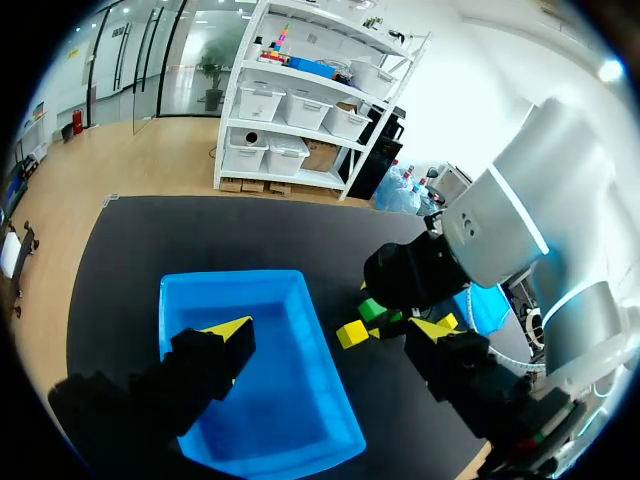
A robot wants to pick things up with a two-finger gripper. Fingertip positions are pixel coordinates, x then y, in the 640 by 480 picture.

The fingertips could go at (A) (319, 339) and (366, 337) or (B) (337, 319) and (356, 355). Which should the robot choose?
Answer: B

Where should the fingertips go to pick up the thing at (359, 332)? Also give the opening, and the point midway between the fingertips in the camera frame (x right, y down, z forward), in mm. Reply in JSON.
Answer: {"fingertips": [[338, 316], [357, 357]], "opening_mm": 70, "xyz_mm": [27, 135, 286]}

